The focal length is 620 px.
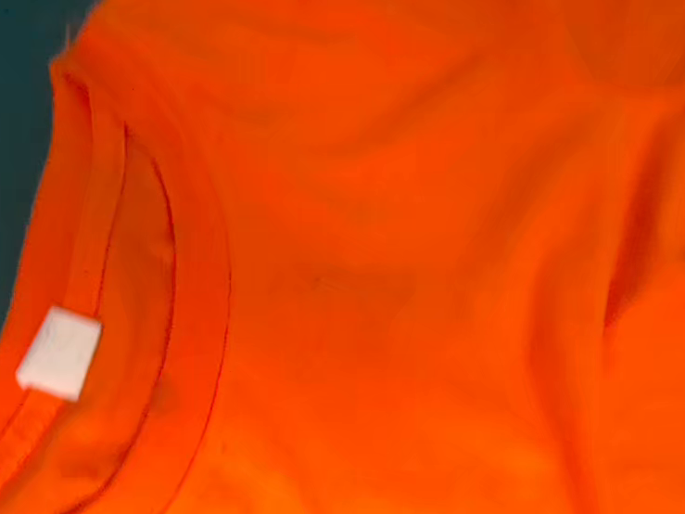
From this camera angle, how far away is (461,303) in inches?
10.00

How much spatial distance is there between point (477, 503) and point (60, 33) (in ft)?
0.746

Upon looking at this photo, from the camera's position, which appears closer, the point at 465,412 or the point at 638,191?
the point at 465,412

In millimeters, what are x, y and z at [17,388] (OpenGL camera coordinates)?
(-112, -42, -197)

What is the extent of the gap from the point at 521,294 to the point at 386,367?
0.064m

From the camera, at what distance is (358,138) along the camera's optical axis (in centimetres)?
25.6

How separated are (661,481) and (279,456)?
0.161m

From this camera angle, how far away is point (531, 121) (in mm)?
280

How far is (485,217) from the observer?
265 mm

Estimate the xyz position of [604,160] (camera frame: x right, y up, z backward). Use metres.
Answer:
(0.107, 0.034, -0.286)

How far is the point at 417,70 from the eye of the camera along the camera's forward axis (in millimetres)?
269

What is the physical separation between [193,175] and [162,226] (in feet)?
0.070

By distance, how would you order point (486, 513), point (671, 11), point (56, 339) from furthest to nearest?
point (671, 11) > point (486, 513) > point (56, 339)

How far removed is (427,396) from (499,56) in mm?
135

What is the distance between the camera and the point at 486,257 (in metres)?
0.261

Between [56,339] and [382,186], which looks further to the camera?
[382,186]

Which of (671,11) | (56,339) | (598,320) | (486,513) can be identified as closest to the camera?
(56,339)

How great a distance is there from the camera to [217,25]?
0.813ft

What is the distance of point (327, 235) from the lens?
24.4 centimetres

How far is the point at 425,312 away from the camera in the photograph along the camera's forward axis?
24.9 cm

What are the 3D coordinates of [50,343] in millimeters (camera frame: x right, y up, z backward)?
(-100, -28, -200)

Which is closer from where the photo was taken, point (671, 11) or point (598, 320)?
point (598, 320)

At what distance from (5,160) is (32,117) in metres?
0.018
